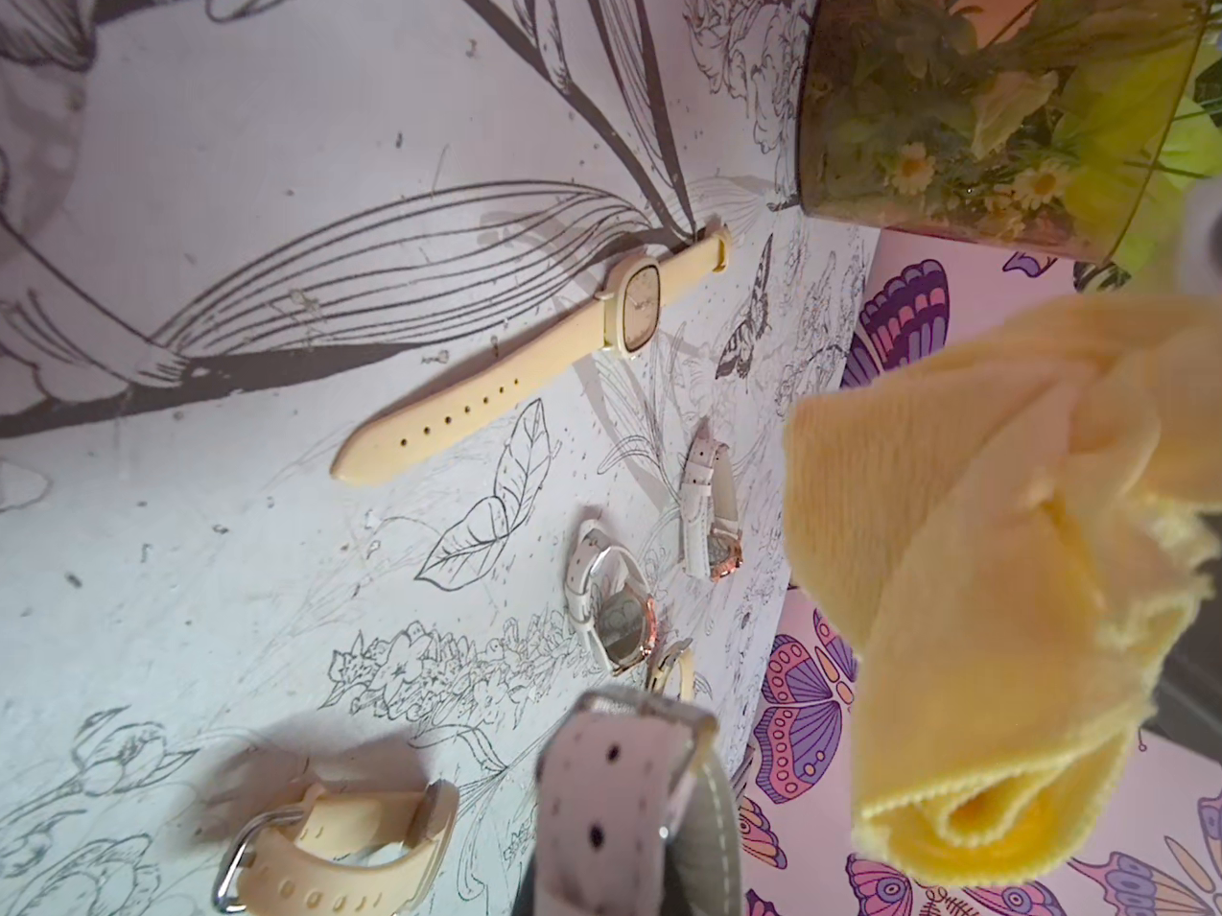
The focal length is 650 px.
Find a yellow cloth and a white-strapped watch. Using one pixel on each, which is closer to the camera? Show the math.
Yellow cloth: pixel (1003, 488), depth ≈ 12.4 cm
White-strapped watch: pixel (709, 497), depth ≈ 33.9 cm
Comparison: 12.4 < 33.9
Closer to the camera: yellow cloth
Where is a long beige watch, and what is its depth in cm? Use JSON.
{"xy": [396, 440], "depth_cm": 15.7}
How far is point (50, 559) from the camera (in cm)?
10.4
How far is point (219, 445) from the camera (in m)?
0.123
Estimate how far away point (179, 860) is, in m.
0.137
